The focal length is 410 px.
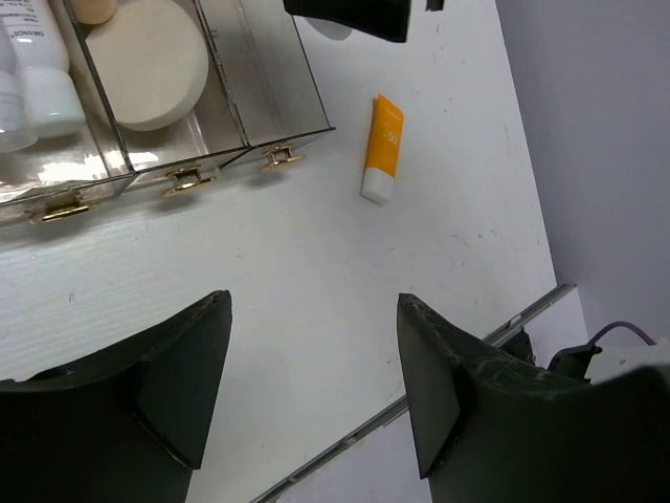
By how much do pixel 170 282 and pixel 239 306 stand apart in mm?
60

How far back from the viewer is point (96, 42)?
0.897 ft

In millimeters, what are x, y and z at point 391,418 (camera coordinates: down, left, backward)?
(171, -67, -429)

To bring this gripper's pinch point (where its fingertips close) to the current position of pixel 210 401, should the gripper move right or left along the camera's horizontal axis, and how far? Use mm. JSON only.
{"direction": "left", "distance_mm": 31}

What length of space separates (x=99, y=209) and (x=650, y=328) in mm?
772

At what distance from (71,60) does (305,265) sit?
0.231 metres

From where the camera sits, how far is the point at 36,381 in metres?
0.071

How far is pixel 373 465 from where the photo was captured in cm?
41.0

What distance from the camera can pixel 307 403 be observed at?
374 mm

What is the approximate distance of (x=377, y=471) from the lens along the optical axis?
1.353 feet

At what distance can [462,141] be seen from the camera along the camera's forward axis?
542 millimetres

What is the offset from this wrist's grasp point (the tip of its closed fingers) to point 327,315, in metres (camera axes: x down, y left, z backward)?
(0.041, -0.005, -0.245)

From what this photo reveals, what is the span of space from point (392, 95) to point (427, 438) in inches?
17.11

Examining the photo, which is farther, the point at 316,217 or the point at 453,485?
the point at 316,217

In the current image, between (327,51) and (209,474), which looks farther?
(327,51)

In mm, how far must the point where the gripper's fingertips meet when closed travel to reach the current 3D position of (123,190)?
187

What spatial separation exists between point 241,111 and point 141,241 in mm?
141

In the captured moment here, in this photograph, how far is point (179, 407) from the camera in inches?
3.93

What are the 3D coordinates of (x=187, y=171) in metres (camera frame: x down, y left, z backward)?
(-0.058, 0.096, -0.284)

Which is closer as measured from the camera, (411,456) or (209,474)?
(209,474)

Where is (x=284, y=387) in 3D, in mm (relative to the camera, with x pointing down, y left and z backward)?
(116, 38, -362)

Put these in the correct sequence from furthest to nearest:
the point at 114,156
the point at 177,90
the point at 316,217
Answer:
1. the point at 316,217
2. the point at 114,156
3. the point at 177,90

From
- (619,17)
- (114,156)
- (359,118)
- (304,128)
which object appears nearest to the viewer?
(114,156)

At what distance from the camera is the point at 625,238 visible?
629mm

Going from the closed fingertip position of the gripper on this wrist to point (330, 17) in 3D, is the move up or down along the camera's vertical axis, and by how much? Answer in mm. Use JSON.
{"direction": "up", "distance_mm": 160}

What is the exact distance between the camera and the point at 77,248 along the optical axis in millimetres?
277

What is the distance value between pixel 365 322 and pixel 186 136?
242 millimetres
